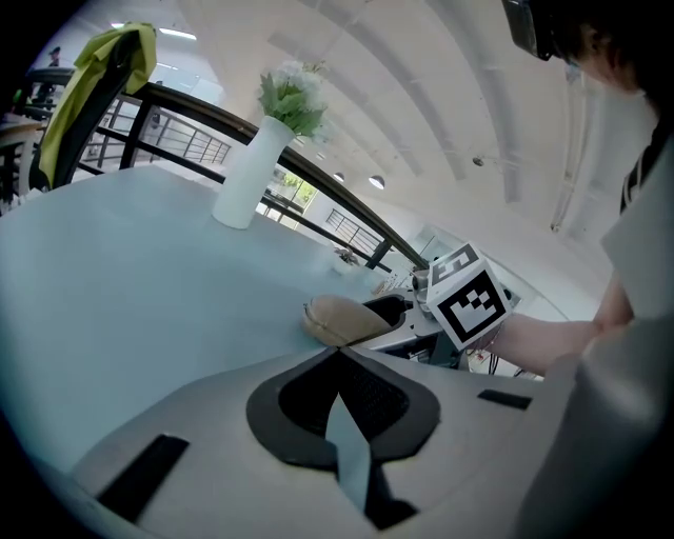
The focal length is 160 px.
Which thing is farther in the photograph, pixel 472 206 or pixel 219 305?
pixel 472 206

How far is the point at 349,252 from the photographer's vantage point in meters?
0.48

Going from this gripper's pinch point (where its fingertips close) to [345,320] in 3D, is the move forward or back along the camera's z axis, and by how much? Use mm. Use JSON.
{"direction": "forward", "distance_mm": 62}

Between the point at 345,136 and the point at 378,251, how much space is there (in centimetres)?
501.5

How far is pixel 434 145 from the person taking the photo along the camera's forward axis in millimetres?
2792

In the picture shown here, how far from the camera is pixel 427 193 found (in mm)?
4090

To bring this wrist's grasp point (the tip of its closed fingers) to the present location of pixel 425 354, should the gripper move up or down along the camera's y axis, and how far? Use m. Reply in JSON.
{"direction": "down", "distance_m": 0.044}

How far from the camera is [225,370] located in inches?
3.98

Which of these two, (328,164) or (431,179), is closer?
(431,179)

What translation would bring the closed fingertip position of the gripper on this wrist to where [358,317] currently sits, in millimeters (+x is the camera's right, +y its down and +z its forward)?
(15, 3, 65)

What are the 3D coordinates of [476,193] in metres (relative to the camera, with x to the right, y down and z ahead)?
(3.416, -1.864, 2.959)

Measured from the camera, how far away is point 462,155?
247.6 cm

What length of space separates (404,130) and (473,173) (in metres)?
1.90

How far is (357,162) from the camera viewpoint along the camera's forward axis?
5079 mm

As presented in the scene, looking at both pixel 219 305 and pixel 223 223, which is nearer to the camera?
pixel 219 305

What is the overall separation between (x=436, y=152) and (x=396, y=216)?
2.27 m

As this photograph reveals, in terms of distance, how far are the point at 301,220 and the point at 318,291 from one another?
1.729 feet

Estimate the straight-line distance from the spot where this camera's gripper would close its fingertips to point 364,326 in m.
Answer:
0.07

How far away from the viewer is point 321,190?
67.7 centimetres

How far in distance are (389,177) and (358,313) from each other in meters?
6.27

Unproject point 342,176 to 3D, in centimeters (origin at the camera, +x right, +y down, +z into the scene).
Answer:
(17.9, -366.7, 577.7)

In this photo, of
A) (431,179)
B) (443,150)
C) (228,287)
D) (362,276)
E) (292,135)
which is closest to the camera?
(228,287)

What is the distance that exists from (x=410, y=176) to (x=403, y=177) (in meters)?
0.27

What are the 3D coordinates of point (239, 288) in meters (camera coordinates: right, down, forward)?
(-0.129, 0.027, 0.187)

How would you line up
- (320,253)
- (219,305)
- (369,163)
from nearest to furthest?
(219,305), (320,253), (369,163)

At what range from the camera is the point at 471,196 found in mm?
3073

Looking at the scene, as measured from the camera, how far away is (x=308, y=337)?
0.20 metres
